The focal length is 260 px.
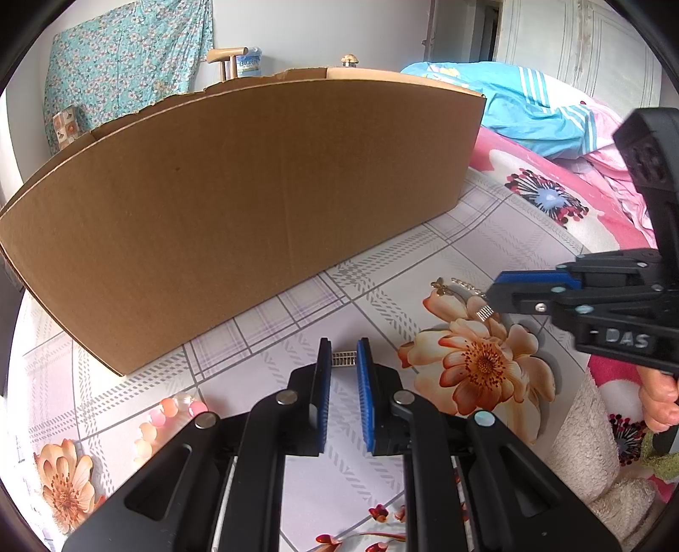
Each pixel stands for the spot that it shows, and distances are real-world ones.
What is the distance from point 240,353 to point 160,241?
0.233 feet

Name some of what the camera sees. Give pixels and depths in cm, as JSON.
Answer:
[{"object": "blue garment", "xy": [531, 115], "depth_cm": 39.7}, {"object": "large open cardboard box", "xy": [255, 204], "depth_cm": 10.0}]

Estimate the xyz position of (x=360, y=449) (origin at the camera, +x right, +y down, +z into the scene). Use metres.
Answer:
(0.009, 0.072, 0.099)

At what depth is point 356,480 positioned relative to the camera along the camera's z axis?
0.293ft

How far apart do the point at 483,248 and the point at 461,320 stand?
8.2 cm

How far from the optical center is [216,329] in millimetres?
134

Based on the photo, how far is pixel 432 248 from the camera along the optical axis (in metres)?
0.19

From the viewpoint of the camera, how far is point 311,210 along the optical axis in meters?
0.12

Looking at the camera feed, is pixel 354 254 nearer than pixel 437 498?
No

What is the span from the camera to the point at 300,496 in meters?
0.08

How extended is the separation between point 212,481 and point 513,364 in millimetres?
157

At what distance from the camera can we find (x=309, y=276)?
0.516ft

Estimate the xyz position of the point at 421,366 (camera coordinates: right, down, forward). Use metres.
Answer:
(0.042, 0.042, 0.127)

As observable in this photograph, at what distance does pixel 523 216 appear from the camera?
0.21 meters

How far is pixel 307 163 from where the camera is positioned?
100 millimetres

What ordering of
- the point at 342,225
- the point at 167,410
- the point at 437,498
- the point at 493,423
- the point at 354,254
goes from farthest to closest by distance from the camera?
the point at 354,254 > the point at 342,225 > the point at 167,410 > the point at 493,423 > the point at 437,498

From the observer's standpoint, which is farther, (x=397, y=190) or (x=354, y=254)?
(x=354, y=254)

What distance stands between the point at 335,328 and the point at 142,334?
0.10 meters
